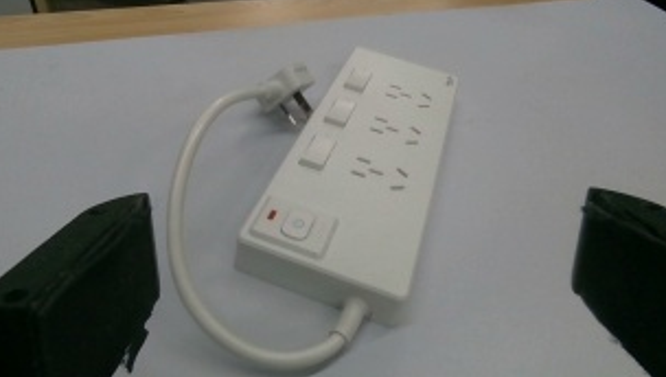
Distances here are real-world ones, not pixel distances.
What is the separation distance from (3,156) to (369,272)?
22.0 centimetres

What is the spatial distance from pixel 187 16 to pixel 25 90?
0.193 metres

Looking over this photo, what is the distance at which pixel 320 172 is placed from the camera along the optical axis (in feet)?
0.876

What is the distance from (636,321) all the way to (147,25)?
1.490 ft

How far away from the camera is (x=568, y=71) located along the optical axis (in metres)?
0.460

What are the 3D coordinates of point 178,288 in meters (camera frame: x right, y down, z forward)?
(-0.065, 0.042, 0.198)

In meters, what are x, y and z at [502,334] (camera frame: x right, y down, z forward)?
(0.085, 0.073, 0.242)

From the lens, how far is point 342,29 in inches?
17.48

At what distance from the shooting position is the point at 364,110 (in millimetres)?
316

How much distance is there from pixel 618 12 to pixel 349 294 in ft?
1.877

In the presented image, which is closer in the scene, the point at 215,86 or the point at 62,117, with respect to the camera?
the point at 62,117

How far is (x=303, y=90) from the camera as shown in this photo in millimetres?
330

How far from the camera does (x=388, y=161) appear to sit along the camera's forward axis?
28.4 centimetres

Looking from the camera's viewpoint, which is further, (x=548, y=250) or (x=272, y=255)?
(x=548, y=250)

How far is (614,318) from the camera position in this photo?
85 mm

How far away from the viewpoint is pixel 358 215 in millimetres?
249

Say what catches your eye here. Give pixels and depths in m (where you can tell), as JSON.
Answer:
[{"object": "cable", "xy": [176, 240]}, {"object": "plug", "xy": [288, 95], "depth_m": 0.310}, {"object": "power strip", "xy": [356, 169], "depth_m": 0.273}]

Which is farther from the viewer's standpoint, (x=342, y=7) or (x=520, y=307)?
(x=342, y=7)
